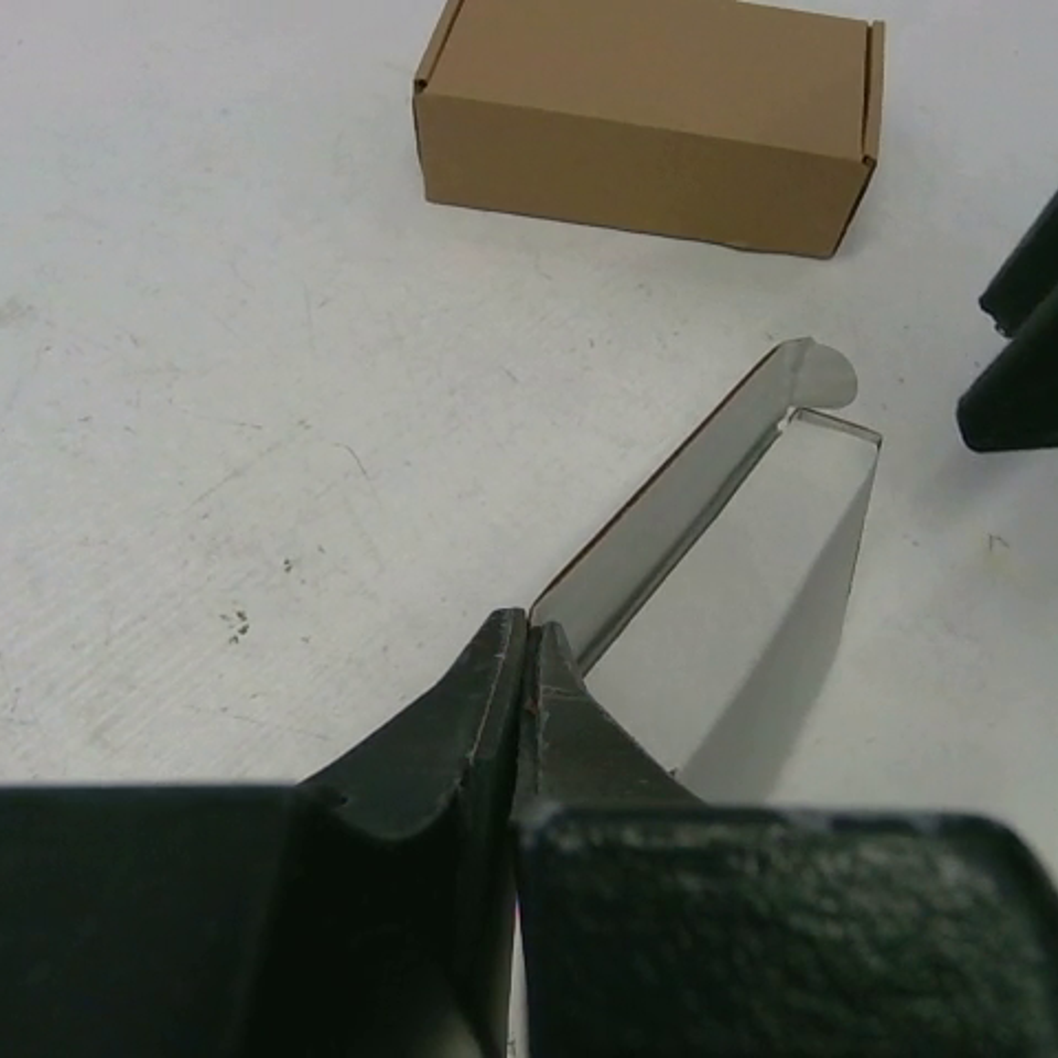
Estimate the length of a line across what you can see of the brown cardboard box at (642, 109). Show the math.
True size: about 17.8 cm
Opposite edges: (418, 76), (876, 144)
Size in pixels = sqrt((876 - 418)^2 + (144 - 76)^2) = 463 px
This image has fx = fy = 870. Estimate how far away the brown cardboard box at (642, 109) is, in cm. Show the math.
Distance = focal length * true size / size in pixels = 870 * 17.8 / 463 = 33.4 cm
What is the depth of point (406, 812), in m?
0.071
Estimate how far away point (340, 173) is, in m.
0.381
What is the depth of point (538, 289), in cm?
35.4
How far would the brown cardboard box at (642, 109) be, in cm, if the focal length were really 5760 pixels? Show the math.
Distance = focal length * true size / size in pixels = 5760 * 17.8 / 463 = 221.4 cm
